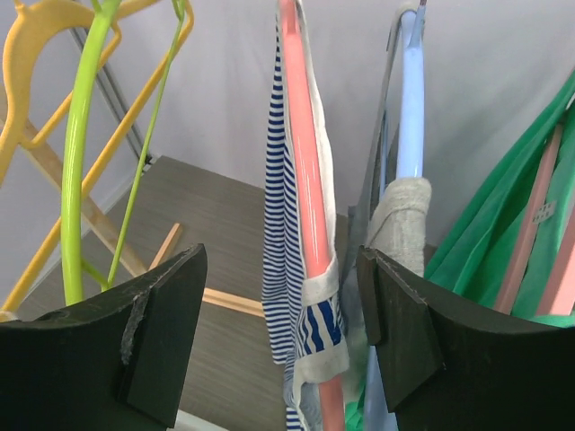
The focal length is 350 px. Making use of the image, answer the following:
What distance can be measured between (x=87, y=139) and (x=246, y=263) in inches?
17.66

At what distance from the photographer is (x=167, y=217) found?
77.5cm

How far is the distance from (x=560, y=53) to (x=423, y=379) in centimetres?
46.3

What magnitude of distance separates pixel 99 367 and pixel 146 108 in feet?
2.674

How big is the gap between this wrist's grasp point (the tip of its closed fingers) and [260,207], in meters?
0.636

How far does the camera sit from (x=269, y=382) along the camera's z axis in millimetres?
566

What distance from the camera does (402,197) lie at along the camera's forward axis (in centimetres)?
15.4

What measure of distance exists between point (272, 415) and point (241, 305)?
0.185 meters

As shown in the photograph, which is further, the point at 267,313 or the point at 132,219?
the point at 132,219

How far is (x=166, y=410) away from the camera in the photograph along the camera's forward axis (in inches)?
4.09

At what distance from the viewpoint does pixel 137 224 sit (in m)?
0.767

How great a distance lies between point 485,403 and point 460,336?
12mm

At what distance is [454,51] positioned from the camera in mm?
433

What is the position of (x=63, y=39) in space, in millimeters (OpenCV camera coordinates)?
(-418, -324, 644)

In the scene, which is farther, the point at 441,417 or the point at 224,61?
the point at 224,61

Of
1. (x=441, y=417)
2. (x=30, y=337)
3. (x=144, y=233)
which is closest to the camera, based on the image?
(x=30, y=337)

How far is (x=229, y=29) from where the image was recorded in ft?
1.797

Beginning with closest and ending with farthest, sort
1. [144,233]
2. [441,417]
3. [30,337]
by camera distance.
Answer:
[30,337]
[441,417]
[144,233]

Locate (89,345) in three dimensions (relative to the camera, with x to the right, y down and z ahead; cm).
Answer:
(-3.7, 2.4, 6.4)

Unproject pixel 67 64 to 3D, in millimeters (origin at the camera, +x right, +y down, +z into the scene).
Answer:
(-423, -289, 667)

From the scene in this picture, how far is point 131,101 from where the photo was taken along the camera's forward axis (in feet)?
2.582

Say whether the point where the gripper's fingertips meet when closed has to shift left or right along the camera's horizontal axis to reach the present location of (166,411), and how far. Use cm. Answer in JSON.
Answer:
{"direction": "left", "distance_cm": 3.4}

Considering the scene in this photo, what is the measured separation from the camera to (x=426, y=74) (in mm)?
468

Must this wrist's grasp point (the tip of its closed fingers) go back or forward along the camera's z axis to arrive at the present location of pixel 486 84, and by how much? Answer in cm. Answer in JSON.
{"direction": "forward", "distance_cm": 29.4}

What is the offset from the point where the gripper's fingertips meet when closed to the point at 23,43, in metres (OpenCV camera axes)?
(-0.195, -0.146, 0.111)

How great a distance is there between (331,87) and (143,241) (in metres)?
0.490

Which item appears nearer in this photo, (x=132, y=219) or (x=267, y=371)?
(x=267, y=371)
